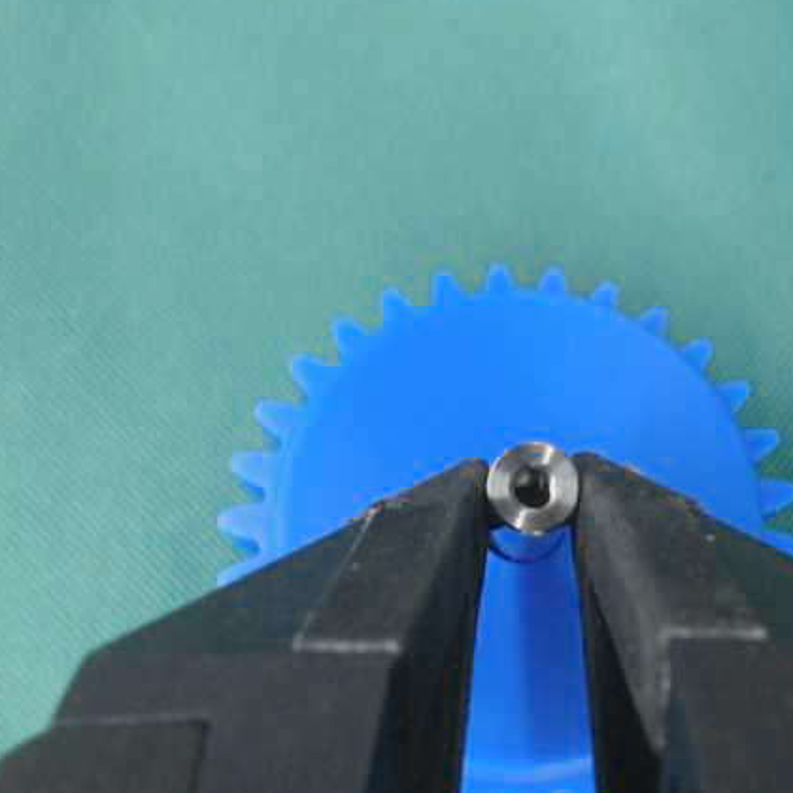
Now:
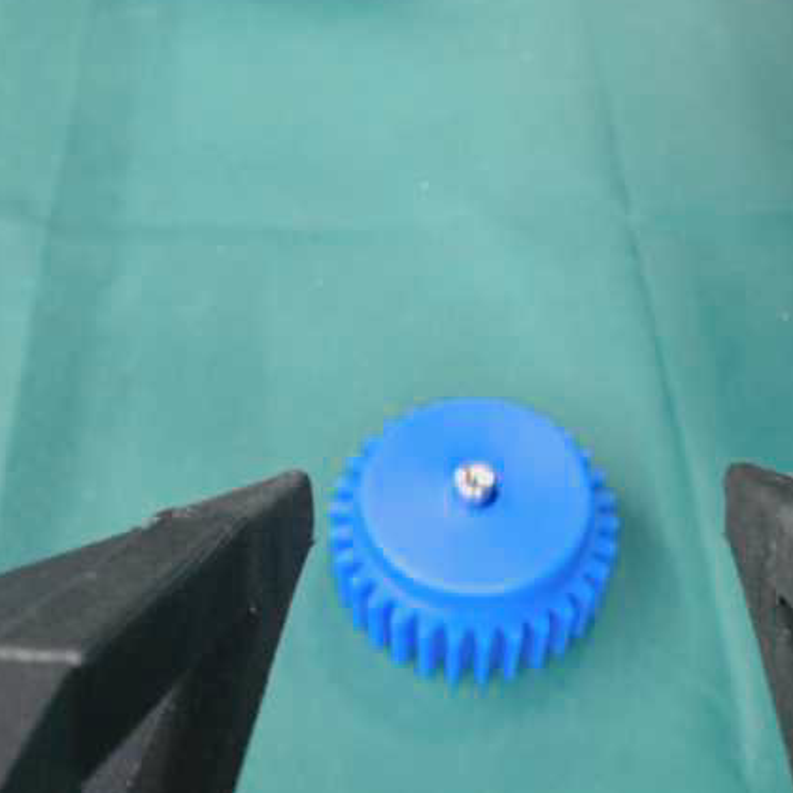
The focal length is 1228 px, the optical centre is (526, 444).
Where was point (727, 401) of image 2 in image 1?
out of view
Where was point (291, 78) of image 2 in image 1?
out of view
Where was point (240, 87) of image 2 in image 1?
out of view
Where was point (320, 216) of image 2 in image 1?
out of view
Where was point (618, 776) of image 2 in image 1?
out of view
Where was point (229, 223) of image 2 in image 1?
out of view
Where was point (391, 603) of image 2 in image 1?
hidden
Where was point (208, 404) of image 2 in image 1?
out of view
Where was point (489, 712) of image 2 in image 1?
out of view
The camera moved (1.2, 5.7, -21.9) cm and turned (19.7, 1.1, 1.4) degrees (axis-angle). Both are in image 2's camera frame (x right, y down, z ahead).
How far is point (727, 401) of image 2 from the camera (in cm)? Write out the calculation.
In image 1: out of view, so can't triangulate
Depth by eye ≈ 46.1 cm
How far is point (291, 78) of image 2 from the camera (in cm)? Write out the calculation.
In image 1: out of view, so can't triangulate
Depth by eye ≈ 54.1 cm
